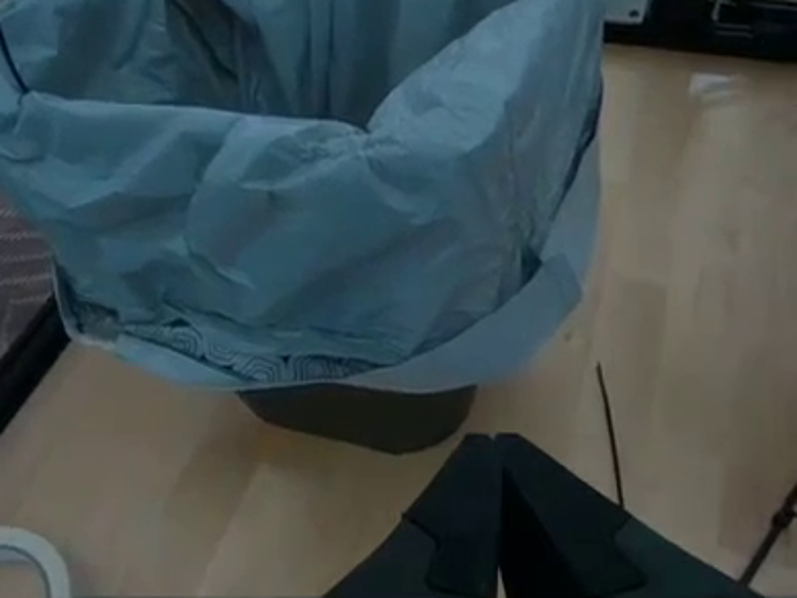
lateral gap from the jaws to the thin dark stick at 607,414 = 0.088 m right.
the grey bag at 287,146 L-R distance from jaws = 0.057 m left.
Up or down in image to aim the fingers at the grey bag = Up.
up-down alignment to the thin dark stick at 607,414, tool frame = 0.118 m down.
